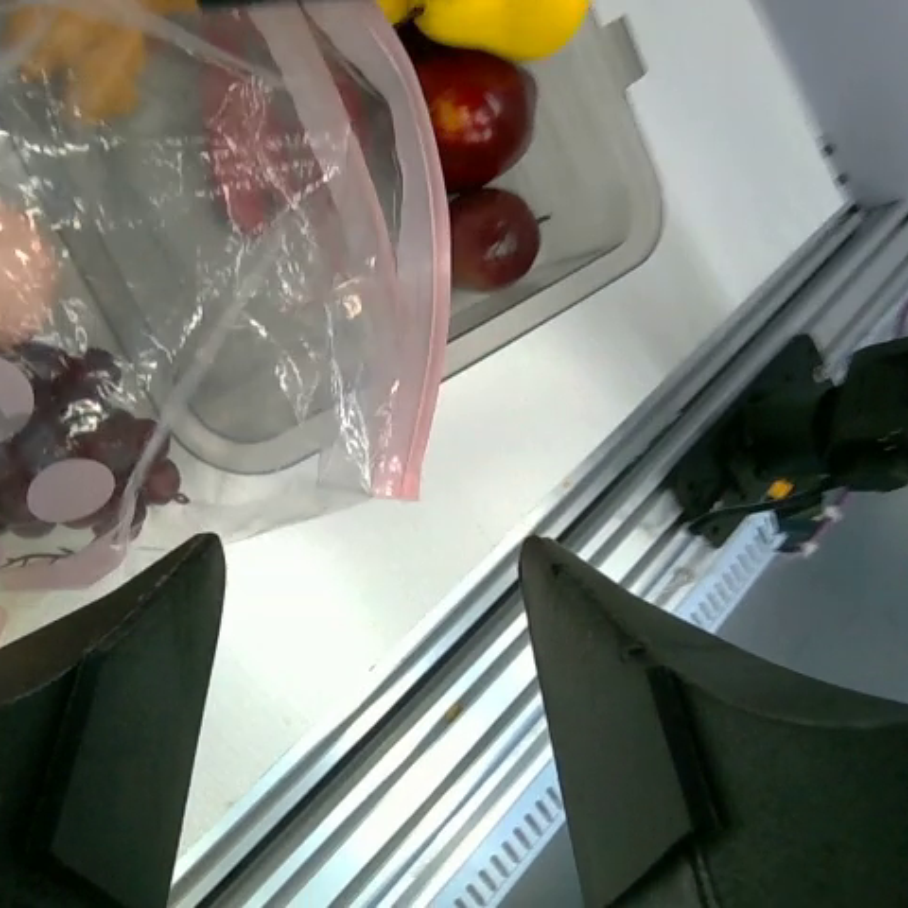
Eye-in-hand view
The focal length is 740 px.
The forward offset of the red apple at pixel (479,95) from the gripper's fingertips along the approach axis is 12.1 inches.
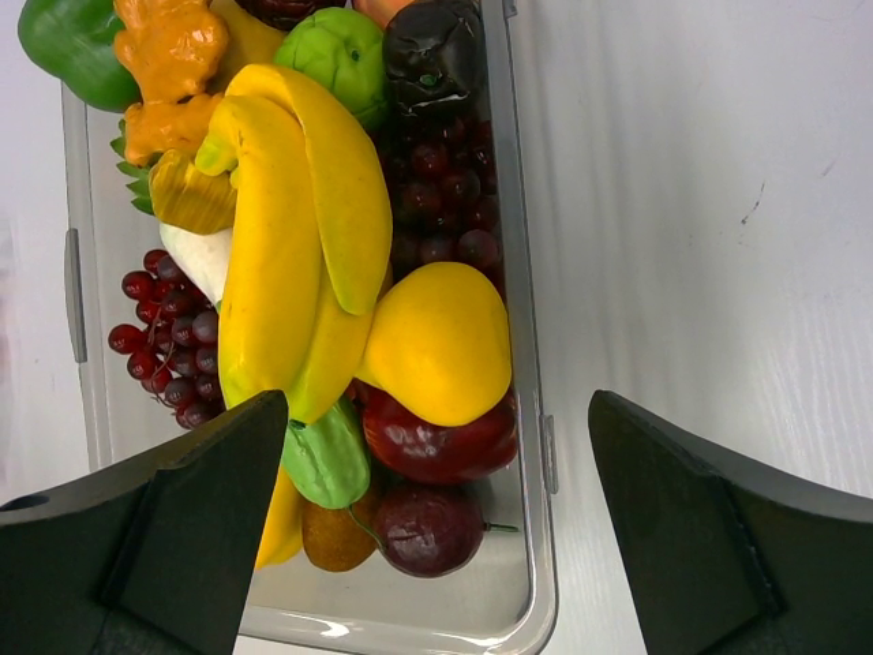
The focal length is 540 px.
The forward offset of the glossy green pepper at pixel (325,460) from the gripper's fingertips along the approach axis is 1.9 inches.
